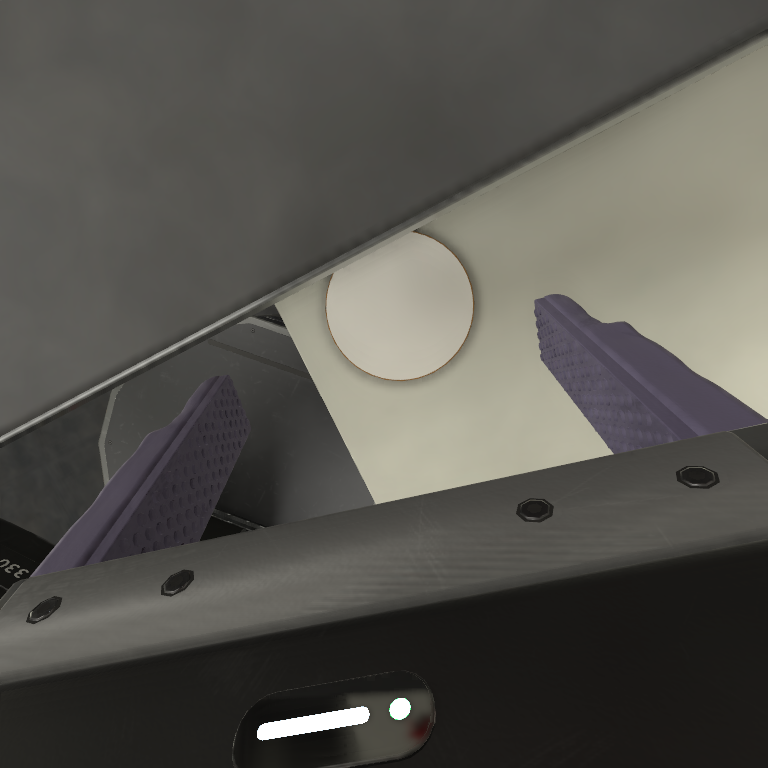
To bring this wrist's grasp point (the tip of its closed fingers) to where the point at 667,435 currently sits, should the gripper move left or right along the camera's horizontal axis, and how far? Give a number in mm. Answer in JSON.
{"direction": "right", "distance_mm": 51}

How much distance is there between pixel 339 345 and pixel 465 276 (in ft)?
0.297

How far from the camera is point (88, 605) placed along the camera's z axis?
7.2 centimetres

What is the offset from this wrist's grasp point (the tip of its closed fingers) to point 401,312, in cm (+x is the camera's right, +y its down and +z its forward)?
(1.1, -3.9, 13.7)

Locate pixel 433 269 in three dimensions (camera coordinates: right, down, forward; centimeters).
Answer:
(3.1, -7.1, 31.7)

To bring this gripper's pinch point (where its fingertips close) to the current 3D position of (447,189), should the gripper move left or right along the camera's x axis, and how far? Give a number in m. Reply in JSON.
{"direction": "right", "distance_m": 0.024}

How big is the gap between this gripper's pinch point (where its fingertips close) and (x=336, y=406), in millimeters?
159

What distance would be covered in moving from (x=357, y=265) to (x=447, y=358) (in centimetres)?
8.2

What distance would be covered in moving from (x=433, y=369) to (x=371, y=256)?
0.081m

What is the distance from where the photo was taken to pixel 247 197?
20.3 cm

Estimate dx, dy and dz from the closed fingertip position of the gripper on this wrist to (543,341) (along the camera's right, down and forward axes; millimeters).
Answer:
(54, -9, -11)

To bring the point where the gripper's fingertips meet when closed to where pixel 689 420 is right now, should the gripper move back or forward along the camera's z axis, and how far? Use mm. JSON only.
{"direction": "back", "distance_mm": 93}

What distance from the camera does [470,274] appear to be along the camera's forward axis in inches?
12.56

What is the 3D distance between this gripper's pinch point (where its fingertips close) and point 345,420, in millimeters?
160

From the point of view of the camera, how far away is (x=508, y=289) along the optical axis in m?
0.318

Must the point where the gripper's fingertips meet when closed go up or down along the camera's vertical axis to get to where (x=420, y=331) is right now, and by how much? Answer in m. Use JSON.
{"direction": "up", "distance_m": 0.027}

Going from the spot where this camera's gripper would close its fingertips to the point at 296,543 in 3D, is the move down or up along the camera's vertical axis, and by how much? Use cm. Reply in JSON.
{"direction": "down", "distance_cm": 2.9}

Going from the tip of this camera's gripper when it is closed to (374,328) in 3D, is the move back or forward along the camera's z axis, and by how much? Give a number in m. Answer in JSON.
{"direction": "forward", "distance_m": 0.140}

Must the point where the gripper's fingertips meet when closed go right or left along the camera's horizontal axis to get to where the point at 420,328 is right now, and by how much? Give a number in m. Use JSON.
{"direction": "right", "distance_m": 0.023}

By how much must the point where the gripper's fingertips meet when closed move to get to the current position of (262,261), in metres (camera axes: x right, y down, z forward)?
(-0.049, -0.043, 0.020)
